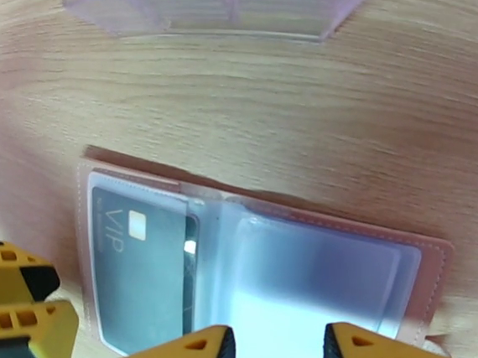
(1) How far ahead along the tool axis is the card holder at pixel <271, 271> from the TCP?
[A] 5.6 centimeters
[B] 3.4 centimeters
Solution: B
